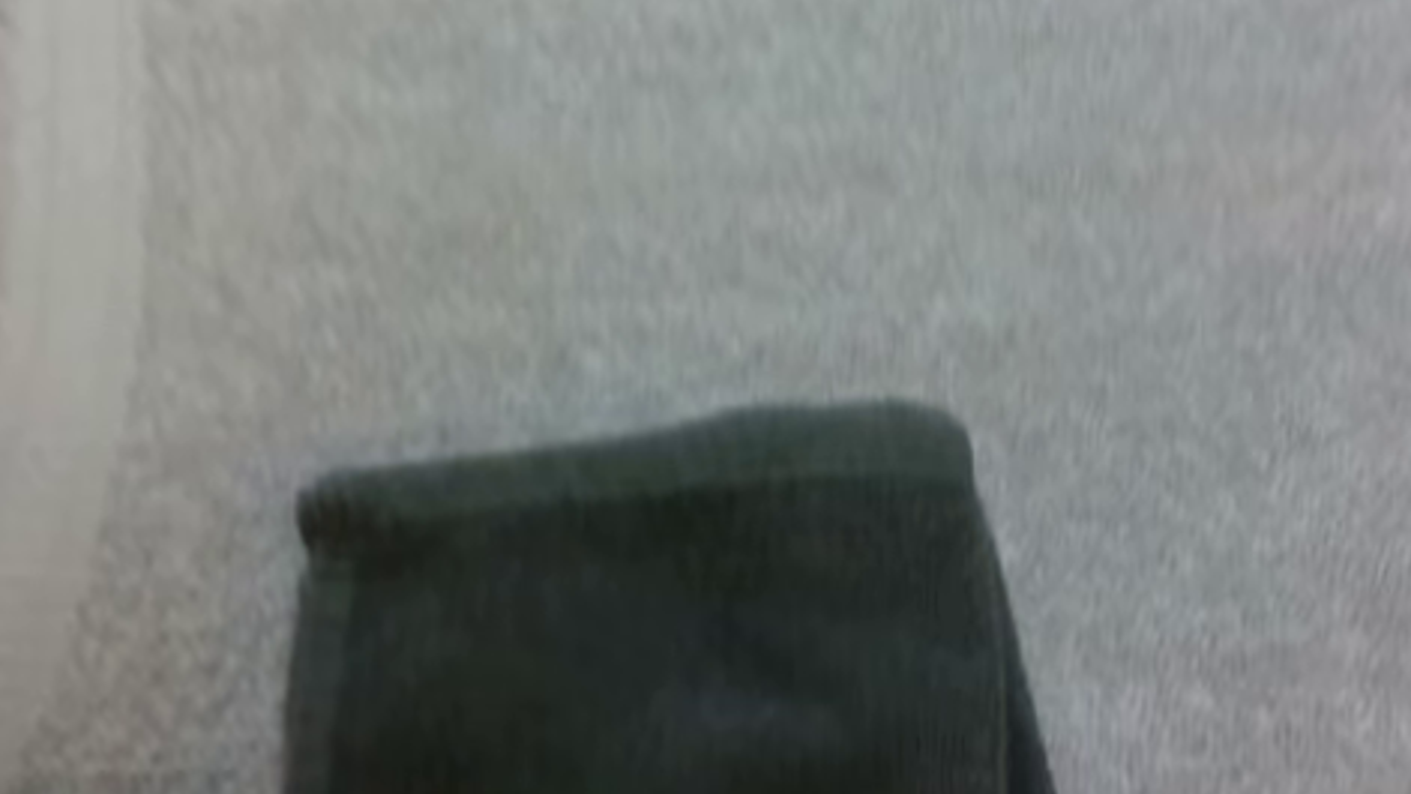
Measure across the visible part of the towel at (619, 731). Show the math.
Actual size ≈ 15.4 cm
Endpoints: (289, 731), (1035, 731)
Size in the image = 1035 - 289 = 746 px
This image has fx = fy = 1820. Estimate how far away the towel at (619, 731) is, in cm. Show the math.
Distance = focal length × actual size / size in the image = 1820 × 15.4 / 746 = 37.6 cm
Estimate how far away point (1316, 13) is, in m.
0.442
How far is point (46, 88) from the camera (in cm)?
42.3
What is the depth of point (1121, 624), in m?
0.396
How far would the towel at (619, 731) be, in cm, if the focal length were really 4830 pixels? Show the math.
Distance = focal length × actual size / size in the image = 4830 × 15.4 / 746 = 99.7 cm
